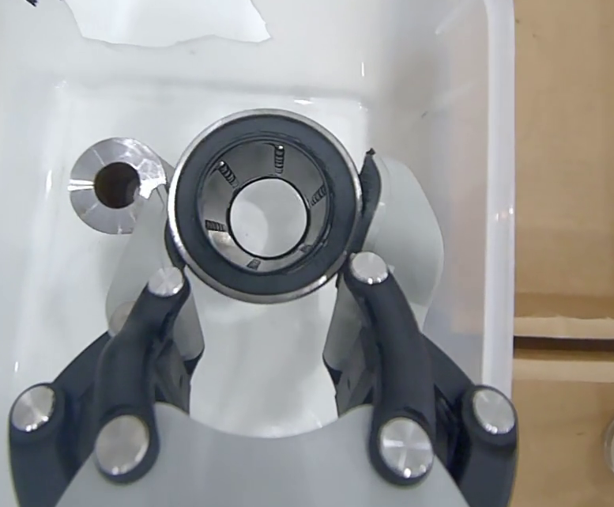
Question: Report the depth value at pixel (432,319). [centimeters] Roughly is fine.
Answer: 14 centimeters

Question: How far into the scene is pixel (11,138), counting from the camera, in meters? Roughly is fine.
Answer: 0.17 meters

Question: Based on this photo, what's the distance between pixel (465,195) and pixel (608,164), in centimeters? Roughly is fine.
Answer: 16 centimeters

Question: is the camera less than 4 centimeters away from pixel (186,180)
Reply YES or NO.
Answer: NO

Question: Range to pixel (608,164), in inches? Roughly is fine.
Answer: 9 inches

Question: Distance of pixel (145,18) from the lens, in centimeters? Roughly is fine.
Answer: 13 centimeters

